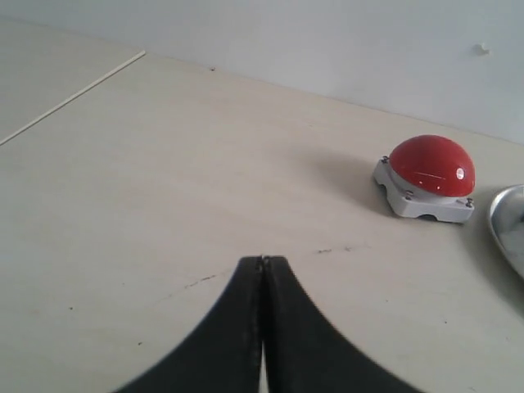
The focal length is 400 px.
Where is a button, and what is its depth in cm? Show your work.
Pixel: (431, 166)
Opposite edges: (420, 216), (429, 135)
Size in pixels = √((429 - 420)² + (216 - 135)²) = 81 px
Real size ≈ 8.9 cm
Depth = focal length · real size / size in pixels = 400 · 8.9 / 81 = 44.0 cm
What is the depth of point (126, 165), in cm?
44.9
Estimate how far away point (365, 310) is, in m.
0.34
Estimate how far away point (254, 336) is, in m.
0.08
